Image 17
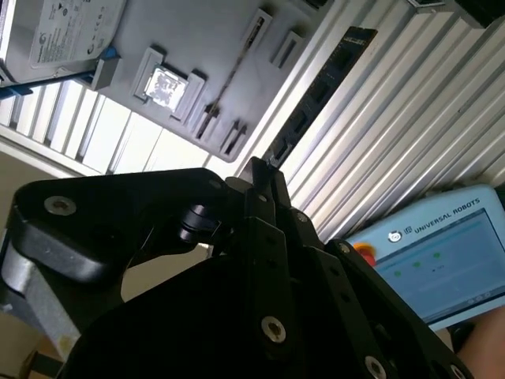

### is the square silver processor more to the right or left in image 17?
Left

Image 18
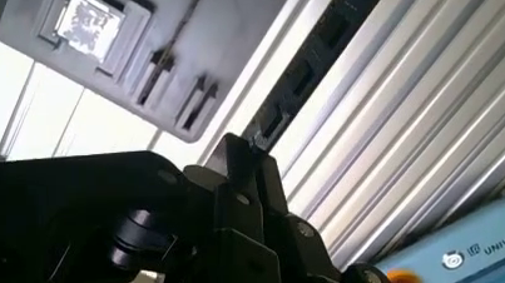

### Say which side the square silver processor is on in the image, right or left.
Left

